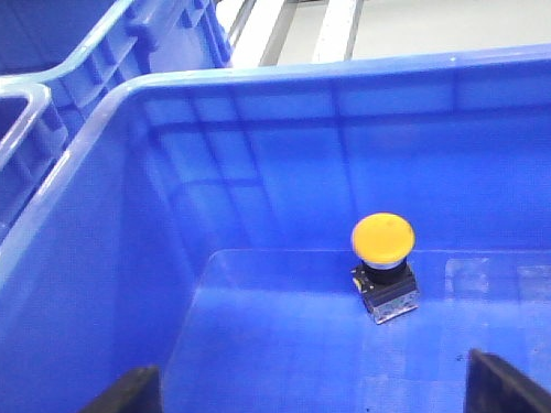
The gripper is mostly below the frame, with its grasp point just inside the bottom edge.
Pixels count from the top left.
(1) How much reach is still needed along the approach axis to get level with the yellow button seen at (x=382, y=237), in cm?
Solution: 19.9 centimetres in the pointing direction.
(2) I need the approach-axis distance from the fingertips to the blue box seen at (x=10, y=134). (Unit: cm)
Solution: Around 22.4 centimetres forward.
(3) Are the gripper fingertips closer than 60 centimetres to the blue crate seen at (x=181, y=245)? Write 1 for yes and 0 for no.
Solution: 1
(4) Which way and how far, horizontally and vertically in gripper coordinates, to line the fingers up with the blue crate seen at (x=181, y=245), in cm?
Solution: In gripper coordinates, pointing the fingers straight at the blue crate seen at (x=181, y=245) calls for a shift of 9.0 centimetres to the left and 6.1 centimetres down.
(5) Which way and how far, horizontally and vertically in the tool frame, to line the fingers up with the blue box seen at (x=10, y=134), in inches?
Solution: The alignment correction needed for the blue box seen at (x=10, y=134) in the gripper's frame is 6.7 inches to the left and 0.9 inches up.
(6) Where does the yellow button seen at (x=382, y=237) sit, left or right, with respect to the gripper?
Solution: Right.
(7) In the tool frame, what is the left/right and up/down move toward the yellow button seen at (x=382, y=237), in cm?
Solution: It's 4.5 centimetres to the right and 3.1 centimetres down.
